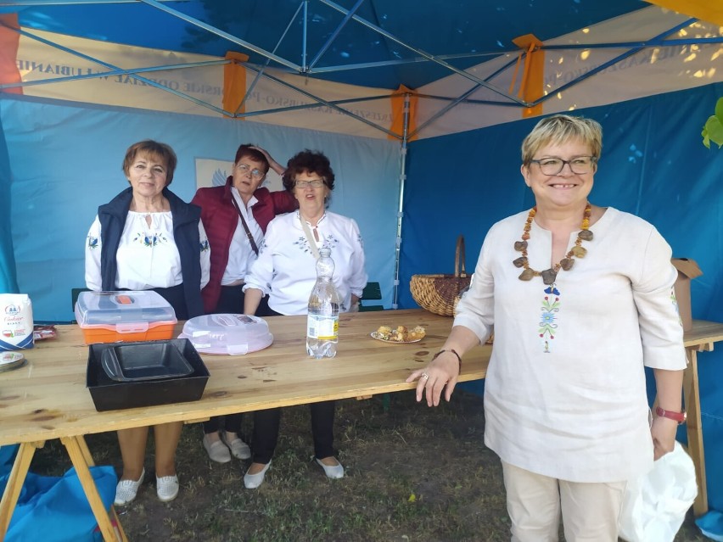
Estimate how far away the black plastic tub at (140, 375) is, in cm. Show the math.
Edges: (86, 379), (208, 371)
Physical size ≈ 32.5 cm
Size in the image = √((208 − 86)² + (379 − 371)²) = 122 px
Focal length ≈ 480 px
Distance from the camera = focal length × physical size ÷ size in the image = 480 × 32.5 ÷ 122 = 127.9 cm
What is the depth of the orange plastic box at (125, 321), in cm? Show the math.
Edges: (75, 317), (176, 316)
Physical size ≈ 36.2 cm
Size in the image = √((176 − 75)² + (317 − 316)²) = 101 px
Distance from the camera = focal length × physical size ÷ size in the image = 480 × 36.2 ÷ 101 = 172.0 cm
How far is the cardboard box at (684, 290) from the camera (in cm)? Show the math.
Edges: (682, 258), (689, 330)
Physical size ≈ 35.5 cm
Size in the image = √((689 − 682)² + (330 − 258)²) = 72 px
Distance from the camera = focal length × physical size ÷ size in the image = 480 × 35.5 ÷ 72 = 236.7 cm
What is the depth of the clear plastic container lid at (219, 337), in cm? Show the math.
Edges: (178, 337), (273, 336)
Physical size ≈ 35.0 cm
Size in the image = √((273 − 178)² + (337 − 336)²) = 95 px
Distance from the camera = focal length × physical size ÷ size in the image = 480 × 35.0 ÷ 95 = 176.8 cm
